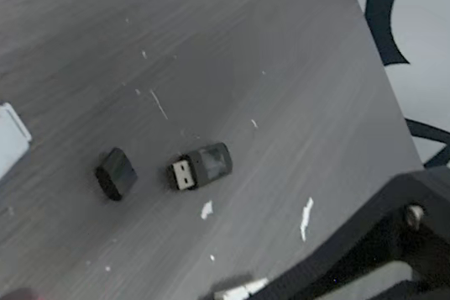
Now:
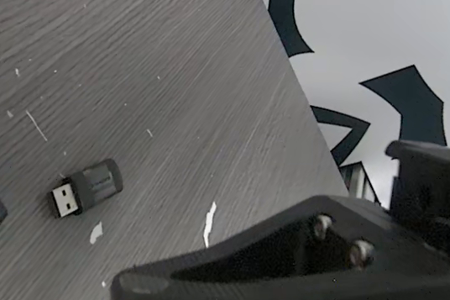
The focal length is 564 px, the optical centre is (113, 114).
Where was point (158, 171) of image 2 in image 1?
[261, 161]
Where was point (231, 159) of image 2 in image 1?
[328, 159]
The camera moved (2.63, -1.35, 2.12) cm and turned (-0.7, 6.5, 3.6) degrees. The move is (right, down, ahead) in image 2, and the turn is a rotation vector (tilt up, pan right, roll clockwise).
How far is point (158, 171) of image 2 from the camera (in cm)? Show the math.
Match in image 1: (261, 161)
Lens distortion: small
Without the rotation = (261, 161) rotated by (0.7, -6.5, -3.6) degrees = (197, 146)
Disparity in x = 197 − 158 = 39 px
Pixels from centre = 197 − 113 = 84 px
Depth = (focal length × move right − pixels from centre × move ahead) / disparity = (564 × 2.63 − 84 × 2.12) / 39 = (1483.32 − 178.08) / 39 = 1305.24 / 39 = 33.5 cm
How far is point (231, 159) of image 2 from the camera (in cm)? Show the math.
Match in image 1: (328, 159)
Lens distortion: small
Without the rotation = (328, 159) rotated by (0.7, -6.5, -3.6) degrees = (259, 139)
Disparity in x = 259 − 231 = 28 px
Pixels from centre = 259 − 113 = 146 px
Depth = (focal length × move right − pixels from centre × move ahead) / disparity = (564 × 2.63 − 146 × 2.12) / 28 = (1483.32 − 309.52) / 28 = 1173.8 / 28 = 41.9 cm
